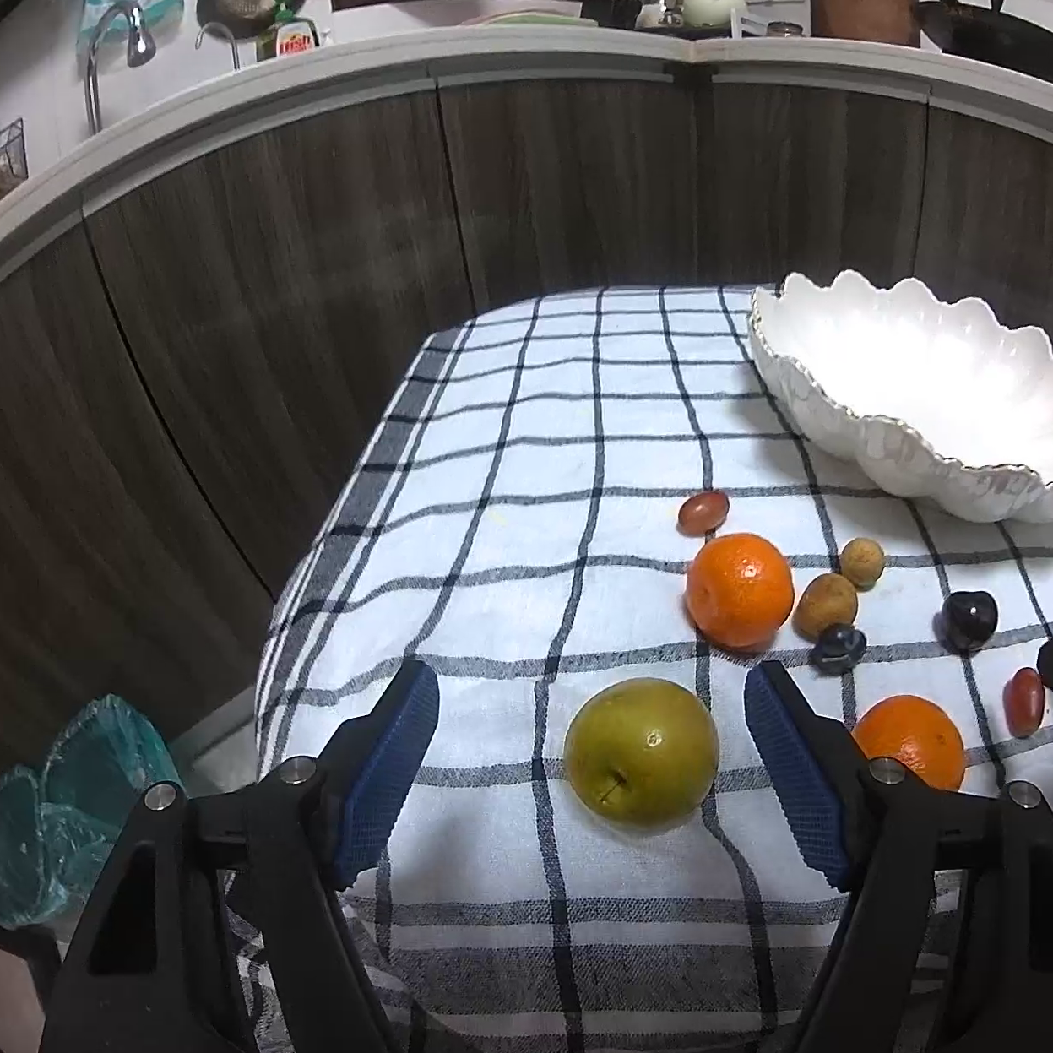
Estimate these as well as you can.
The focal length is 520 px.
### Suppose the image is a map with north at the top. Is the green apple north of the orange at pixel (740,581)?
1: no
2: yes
1

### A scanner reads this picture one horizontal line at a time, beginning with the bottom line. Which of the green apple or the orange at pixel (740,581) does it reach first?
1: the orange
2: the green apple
2

